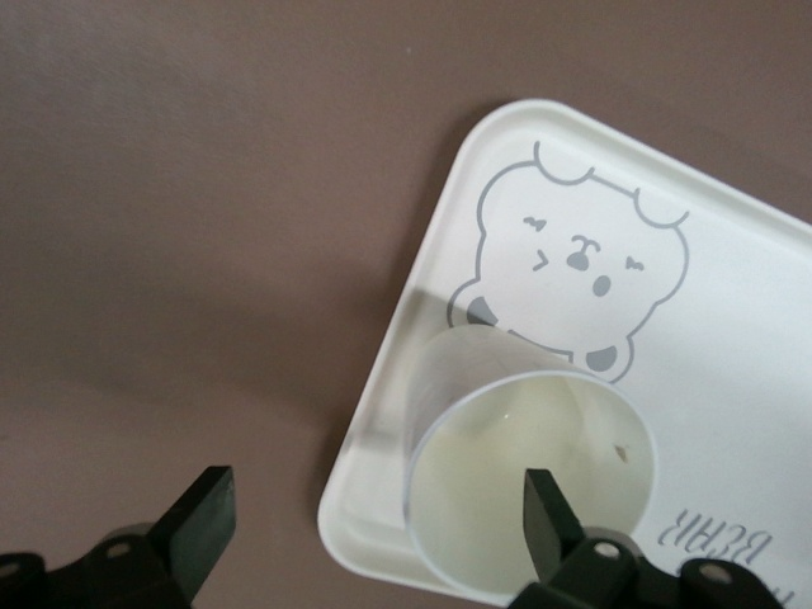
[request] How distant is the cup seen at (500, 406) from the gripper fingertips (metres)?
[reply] 0.080 m away.
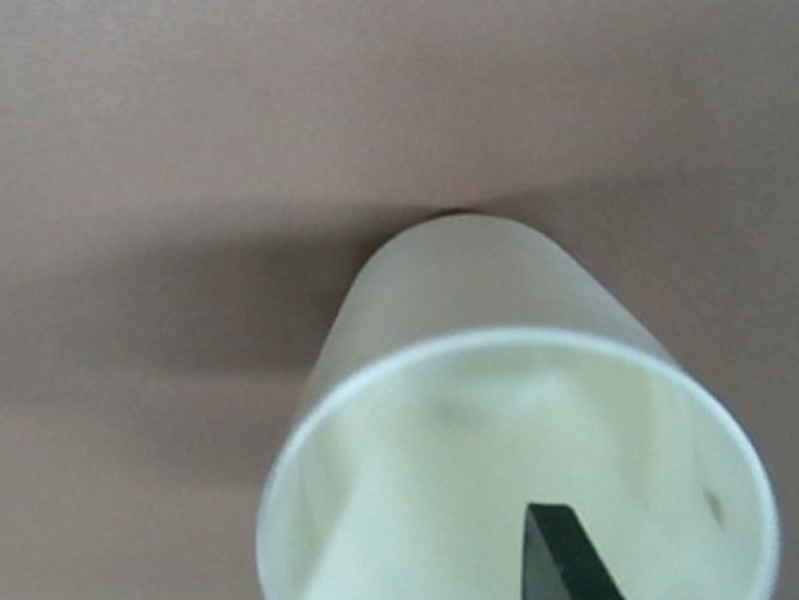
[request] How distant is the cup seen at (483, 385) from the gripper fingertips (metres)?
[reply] 0.078 m away.
